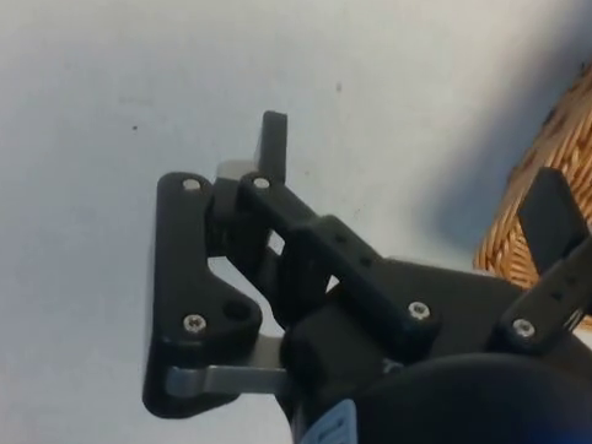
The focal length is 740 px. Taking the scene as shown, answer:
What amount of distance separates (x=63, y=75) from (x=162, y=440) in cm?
31.6

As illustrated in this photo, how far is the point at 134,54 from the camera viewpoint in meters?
0.392

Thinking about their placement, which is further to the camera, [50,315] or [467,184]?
[50,315]

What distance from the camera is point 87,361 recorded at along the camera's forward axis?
536 millimetres

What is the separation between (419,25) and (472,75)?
0.041m

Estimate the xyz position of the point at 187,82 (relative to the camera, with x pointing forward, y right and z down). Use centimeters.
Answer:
(40.1, -5.7, -7.3)

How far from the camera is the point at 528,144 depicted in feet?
1.376

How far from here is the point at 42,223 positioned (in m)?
0.461

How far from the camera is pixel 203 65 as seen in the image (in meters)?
0.395

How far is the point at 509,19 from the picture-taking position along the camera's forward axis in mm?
376

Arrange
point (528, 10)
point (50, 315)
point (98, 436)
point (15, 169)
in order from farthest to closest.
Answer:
point (98, 436), point (50, 315), point (15, 169), point (528, 10)

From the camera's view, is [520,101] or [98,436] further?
[98,436]

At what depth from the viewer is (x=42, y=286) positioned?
0.492m

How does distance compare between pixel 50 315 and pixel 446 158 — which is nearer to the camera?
pixel 446 158

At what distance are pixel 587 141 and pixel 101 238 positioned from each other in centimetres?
28.6

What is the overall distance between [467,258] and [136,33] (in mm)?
238

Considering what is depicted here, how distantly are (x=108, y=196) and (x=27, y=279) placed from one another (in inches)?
3.59

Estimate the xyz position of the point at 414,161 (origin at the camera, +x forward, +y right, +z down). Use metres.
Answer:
(0.428, 0.068, -0.035)

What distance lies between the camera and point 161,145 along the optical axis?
42.5cm

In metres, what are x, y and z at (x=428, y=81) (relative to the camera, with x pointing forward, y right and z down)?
(0.398, 0.070, -0.074)

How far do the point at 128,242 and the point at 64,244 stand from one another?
4.0cm

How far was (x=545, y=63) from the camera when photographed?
39.0 centimetres

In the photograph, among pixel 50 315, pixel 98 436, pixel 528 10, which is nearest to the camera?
pixel 528 10
